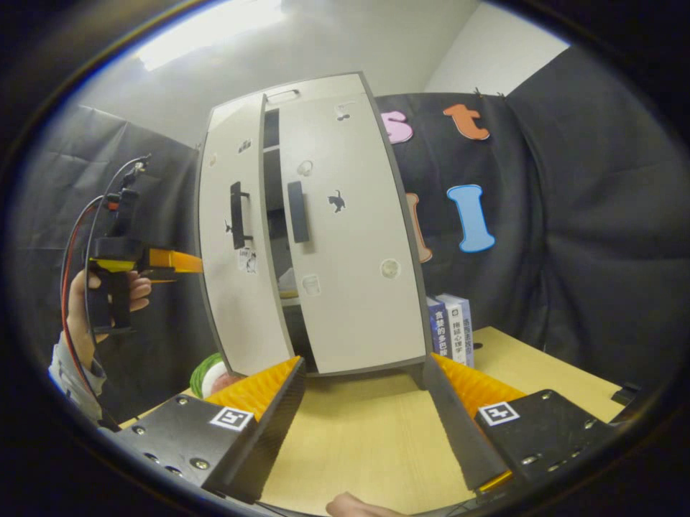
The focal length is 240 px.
> Please give distance of the spot at (x=452, y=310) from the light wooden tabletop near (x=361, y=431).
14.8 inches
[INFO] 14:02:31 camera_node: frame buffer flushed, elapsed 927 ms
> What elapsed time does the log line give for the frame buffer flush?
927 ms
> Depth check: which is nearer the camera, the spot at (x=452, y=310) or the light wooden tabletop near (x=361, y=431)?
the light wooden tabletop near (x=361, y=431)
> Is the spot at (x=548, y=177) or is the spot at (x=323, y=249) the farther one from the camera?
the spot at (x=548, y=177)
> Does the gap between the lens and the spot at (x=335, y=238) exceed 30 inches? Yes or no?
no
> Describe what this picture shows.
A fisheye view past two gripper jaws shows a pale cabinet with dark handles on a light wooden table, with books beside it, black cloth with colourful letters behind it, and a hand holding a device on the left.
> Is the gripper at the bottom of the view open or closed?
Open
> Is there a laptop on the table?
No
